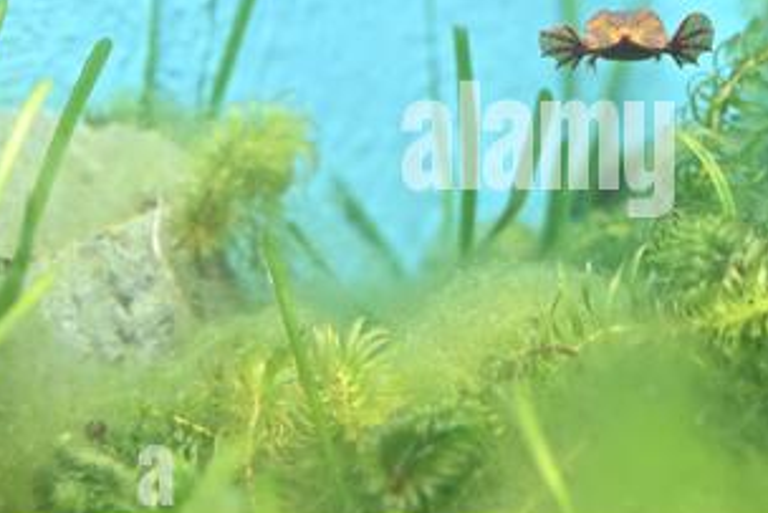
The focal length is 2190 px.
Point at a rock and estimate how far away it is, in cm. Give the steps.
Position in the image: (117, 294)
Edges: (89, 352), (155, 211)
Size in pixels = √((155 - 89)² + (352 - 211)²) = 156 px
Physical size ≈ 5.6 cm
Depth = focal length · physical size / size in pixels = 2190 · 5.6 / 156 = 78.6 cm
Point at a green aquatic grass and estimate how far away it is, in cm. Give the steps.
Position in the image: (299, 352)
Edges: (266, 233), (339, 483)
Size in pixels = √((339 - 266)² + (483 - 233)²) = 260 px
Physical size ≈ 8.0 cm
Depth = focal length · physical size / size in pixels = 2190 · 8.0 / 260 = 67.4 cm
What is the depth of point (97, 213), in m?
0.801
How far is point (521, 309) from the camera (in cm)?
71.1
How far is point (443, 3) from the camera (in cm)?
103.6
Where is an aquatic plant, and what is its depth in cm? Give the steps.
Position in the image: (241, 178)
Edges: (188, 248), (289, 112)
Size in pixels = √((289 - 188)² + (248 - 112)²) = 169 px
Physical size ≈ 6.5 cm
Depth = focal length · physical size / size in pixels = 2190 · 6.5 / 169 = 84.2 cm
